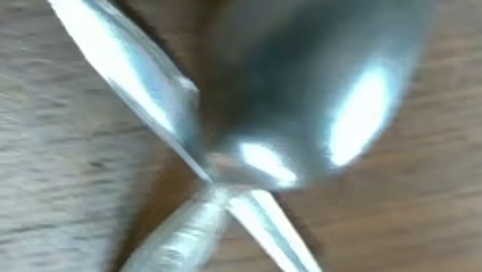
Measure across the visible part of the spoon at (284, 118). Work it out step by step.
True size: about 2.6 cm
Opposite edges: (207, 85), (364, 152)
Apparent size = sqrt((364 - 207)^2 + (152 - 85)^2) = 171 px
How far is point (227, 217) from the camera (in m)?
0.126
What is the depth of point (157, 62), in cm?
9.8
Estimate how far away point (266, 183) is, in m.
0.100
